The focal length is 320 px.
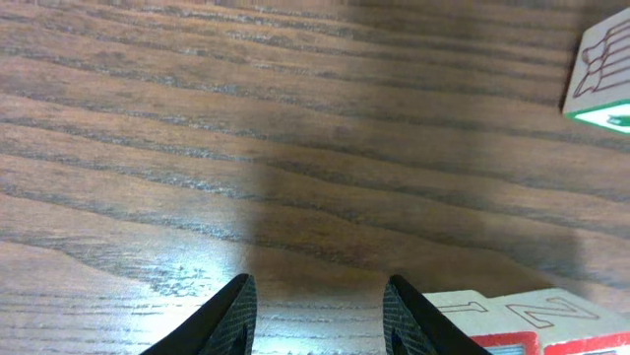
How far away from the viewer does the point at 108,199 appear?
0.350 ft

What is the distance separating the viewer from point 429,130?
11.1cm

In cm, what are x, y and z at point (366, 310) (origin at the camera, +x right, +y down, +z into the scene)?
(1.7, 4.6, 11.0)

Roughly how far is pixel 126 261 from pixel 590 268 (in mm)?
162

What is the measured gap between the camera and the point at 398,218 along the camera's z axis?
4.35 inches

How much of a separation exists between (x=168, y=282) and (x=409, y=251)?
0.083 metres

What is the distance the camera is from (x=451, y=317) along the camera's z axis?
0.299ft

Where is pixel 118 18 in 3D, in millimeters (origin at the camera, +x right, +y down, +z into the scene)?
(-67, -53, 106)

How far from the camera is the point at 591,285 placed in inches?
4.47

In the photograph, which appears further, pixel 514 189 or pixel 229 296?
pixel 514 189

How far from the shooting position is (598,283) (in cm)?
11.4

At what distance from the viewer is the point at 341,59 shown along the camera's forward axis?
0.109 meters

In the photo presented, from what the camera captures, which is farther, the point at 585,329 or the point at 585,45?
the point at 585,45

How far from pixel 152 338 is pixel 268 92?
0.092 meters

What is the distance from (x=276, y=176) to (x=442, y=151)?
0.058m

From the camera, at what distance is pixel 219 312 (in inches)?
2.71
